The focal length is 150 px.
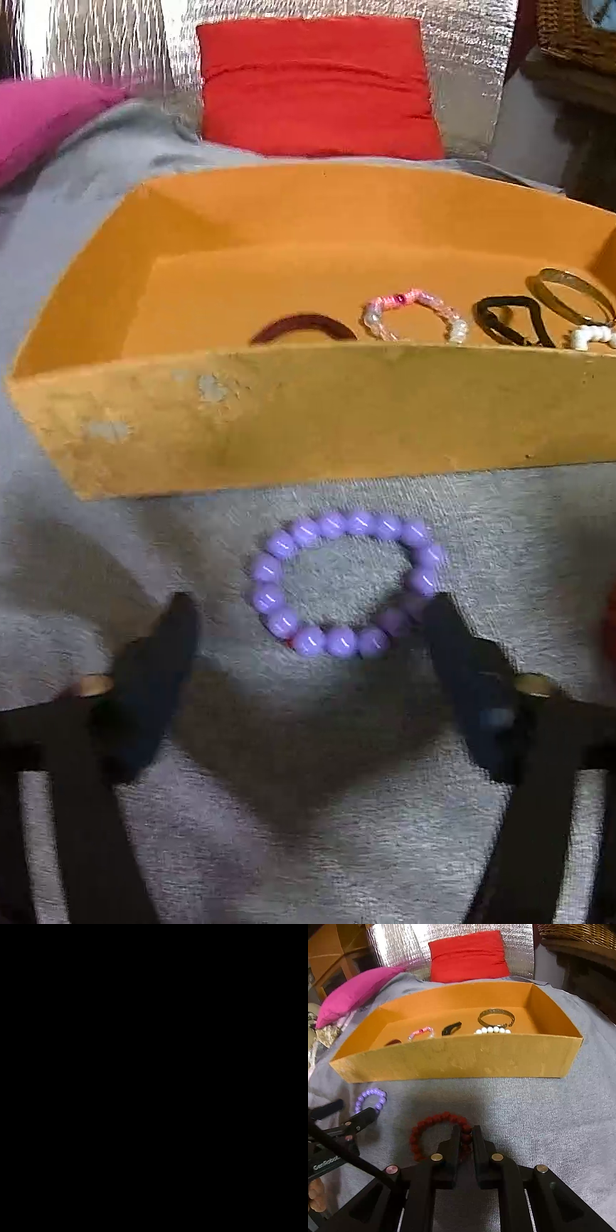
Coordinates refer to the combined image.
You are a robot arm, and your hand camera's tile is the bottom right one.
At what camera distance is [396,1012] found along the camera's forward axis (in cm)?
30.9

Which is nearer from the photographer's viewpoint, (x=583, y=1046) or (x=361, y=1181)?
(x=361, y=1181)

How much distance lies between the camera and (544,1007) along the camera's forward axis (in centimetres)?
19.2

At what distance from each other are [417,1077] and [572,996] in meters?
0.53

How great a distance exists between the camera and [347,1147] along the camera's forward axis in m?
0.08

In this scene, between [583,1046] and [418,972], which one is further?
[418,972]

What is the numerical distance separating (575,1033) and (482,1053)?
105 millimetres

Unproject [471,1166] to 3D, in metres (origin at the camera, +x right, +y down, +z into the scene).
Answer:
(0.008, 0.077, 0.110)

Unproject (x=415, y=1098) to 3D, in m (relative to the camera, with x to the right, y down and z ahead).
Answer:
(-0.055, 0.024, 0.168)

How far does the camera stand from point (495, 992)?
0.834 ft

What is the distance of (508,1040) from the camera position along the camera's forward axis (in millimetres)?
121

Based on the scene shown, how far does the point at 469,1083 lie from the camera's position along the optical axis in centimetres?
16.7

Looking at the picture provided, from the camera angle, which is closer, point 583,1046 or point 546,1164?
point 546,1164

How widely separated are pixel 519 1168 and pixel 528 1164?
51 mm

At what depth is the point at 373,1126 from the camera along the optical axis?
15.3 centimetres

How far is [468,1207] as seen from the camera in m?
0.09

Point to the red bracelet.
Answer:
(438,1132)

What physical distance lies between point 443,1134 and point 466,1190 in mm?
59
